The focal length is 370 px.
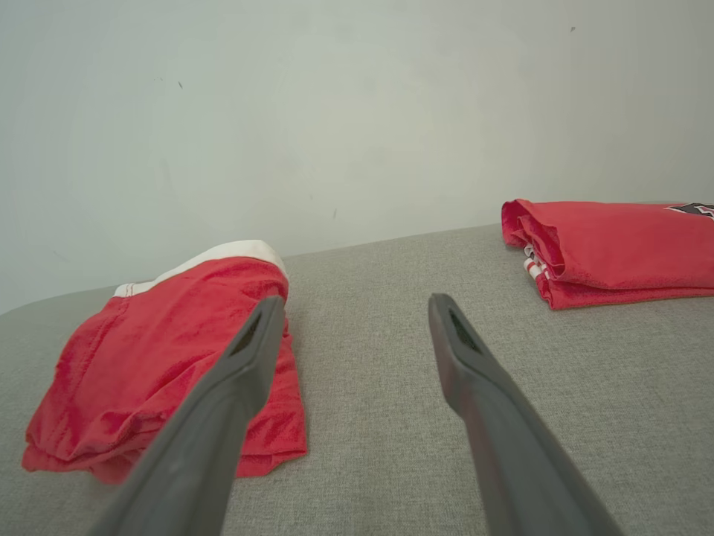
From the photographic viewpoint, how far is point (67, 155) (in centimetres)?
66.6

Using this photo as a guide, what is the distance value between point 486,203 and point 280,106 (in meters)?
0.368

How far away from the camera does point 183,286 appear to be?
262mm

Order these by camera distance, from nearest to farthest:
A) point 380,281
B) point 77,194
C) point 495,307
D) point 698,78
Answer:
1. point 495,307
2. point 380,281
3. point 698,78
4. point 77,194

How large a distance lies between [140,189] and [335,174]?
14.13 inches

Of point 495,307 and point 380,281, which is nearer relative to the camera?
point 495,307

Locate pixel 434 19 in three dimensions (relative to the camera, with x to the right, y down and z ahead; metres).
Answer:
(0.108, -0.344, 0.523)

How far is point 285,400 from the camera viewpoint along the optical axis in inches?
8.65

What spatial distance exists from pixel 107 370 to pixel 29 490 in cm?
11.1

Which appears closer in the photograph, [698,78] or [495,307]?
[495,307]

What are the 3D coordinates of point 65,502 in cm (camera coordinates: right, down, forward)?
(-18.7, 14.9, 21.8)

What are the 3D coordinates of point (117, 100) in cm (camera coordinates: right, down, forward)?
(-39.1, -27.4, 61.8)

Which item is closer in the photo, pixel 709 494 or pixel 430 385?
pixel 709 494

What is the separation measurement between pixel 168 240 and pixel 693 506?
784 mm

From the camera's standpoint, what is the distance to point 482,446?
0.226 ft

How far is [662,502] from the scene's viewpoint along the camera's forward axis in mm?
150

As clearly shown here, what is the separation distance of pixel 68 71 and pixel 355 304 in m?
0.644

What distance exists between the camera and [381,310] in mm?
322

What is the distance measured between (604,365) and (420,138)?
0.455 meters

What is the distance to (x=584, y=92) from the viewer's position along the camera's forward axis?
0.533 metres

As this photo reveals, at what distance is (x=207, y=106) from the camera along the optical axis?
0.607 metres

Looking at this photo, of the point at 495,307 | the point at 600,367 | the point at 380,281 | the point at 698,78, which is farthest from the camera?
the point at 698,78

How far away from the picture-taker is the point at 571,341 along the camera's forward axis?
0.245m
